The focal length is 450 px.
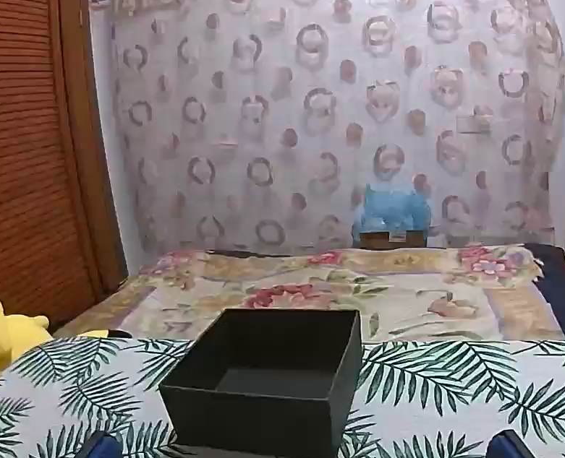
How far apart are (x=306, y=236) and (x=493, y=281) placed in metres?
1.19

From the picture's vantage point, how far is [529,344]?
37.3cm

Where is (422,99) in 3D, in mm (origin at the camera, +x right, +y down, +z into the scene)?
(656, -644, 2014)

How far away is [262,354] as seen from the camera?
1.317 feet

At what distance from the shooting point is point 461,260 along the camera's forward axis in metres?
1.38

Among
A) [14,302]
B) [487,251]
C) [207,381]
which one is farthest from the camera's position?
[487,251]

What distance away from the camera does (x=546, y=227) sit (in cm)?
194.9

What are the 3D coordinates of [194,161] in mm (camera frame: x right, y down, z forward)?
(-464, -366, 2321)

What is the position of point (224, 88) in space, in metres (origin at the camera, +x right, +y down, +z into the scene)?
(-0.295, -0.724, 2.190)

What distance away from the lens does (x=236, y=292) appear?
1.38 m

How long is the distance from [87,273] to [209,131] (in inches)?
43.03

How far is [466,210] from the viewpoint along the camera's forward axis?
205.4 cm

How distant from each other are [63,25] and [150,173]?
3.820 feet

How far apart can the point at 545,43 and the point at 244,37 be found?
146.7 cm

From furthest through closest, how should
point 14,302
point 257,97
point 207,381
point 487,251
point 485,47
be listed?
point 257,97 → point 485,47 → point 487,251 → point 14,302 → point 207,381

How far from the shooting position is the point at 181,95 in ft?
7.36

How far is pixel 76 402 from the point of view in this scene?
38.5 centimetres

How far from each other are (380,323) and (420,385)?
0.73 m

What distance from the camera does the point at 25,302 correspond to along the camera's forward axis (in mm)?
1126

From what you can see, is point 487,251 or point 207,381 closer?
point 207,381

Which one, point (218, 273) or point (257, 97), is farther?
point (257, 97)

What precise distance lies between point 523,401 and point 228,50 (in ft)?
7.12
